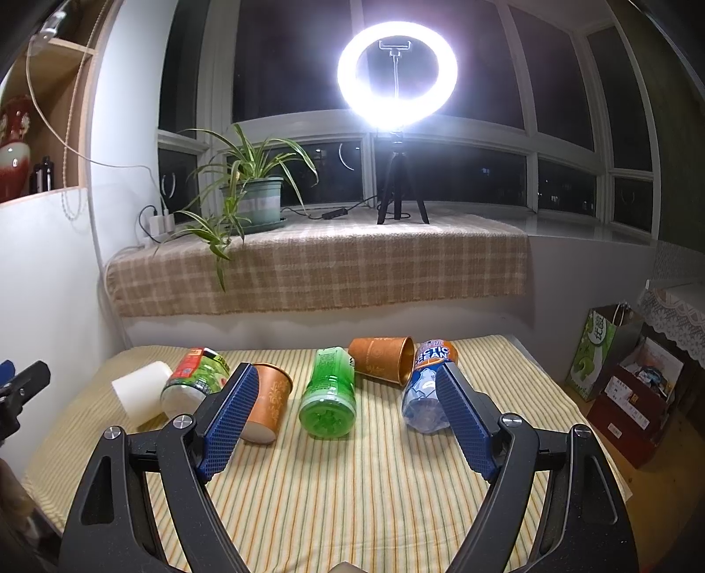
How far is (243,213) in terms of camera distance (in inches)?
21.04

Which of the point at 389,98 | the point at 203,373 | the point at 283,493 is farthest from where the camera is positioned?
the point at 389,98

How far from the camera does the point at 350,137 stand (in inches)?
41.14

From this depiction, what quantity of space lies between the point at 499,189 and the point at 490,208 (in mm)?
135

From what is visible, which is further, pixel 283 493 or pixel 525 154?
pixel 525 154

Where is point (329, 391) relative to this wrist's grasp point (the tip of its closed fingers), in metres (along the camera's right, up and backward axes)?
(-0.020, -0.069, -0.149)

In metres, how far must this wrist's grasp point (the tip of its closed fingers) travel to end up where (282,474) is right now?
0.203

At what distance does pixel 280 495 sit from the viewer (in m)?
0.212

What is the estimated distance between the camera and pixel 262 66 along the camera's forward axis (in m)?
0.899

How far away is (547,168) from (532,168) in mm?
125

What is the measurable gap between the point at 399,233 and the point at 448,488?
0.383 metres

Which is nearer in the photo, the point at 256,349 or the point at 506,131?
the point at 256,349

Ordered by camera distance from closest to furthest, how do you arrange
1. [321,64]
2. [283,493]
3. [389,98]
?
[283,493]
[389,98]
[321,64]

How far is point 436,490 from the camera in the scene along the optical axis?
207 millimetres

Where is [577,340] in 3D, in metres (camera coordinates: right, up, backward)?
(0.659, -0.133, -0.555)

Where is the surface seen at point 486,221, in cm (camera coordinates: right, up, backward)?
(32.5, 16.7, -55.6)

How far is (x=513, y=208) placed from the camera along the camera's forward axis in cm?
116.8

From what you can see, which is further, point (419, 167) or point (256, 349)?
point (419, 167)

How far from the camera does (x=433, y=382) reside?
279mm

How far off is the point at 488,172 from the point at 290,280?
1.204 meters

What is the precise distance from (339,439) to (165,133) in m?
1.005

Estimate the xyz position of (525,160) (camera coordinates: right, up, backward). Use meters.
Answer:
(0.963, 0.716, -1.093)

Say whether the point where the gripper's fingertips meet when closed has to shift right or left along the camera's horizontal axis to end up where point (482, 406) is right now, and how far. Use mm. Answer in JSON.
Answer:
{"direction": "right", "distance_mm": 46}

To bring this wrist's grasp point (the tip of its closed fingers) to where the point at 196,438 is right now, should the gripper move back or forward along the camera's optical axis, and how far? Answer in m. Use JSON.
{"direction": "back", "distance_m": 0.064}

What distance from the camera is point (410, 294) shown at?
483 millimetres

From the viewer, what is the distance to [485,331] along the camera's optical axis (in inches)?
20.43

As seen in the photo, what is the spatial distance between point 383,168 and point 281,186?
675 millimetres
